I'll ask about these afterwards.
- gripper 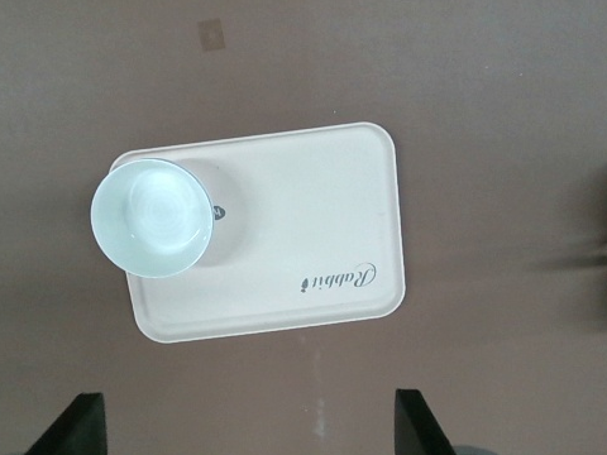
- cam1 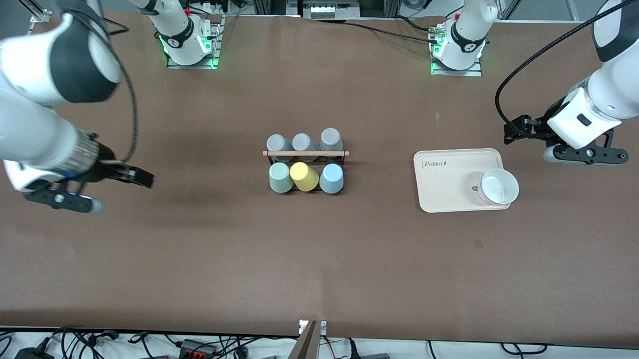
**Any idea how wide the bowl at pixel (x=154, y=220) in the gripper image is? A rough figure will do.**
~12 centimetres

